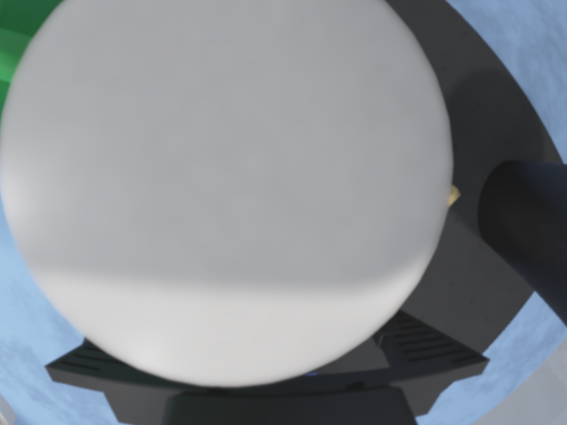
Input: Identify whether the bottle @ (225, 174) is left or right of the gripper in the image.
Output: Should be left.
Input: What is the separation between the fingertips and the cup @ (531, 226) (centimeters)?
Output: My estimate: 12.1 cm.
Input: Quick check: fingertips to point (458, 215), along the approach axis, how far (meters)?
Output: It's 0.027 m.
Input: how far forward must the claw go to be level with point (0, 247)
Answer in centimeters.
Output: 3.9 cm or so.
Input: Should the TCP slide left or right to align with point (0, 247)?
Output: Left, judging by the image.
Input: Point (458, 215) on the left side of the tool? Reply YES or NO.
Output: NO.
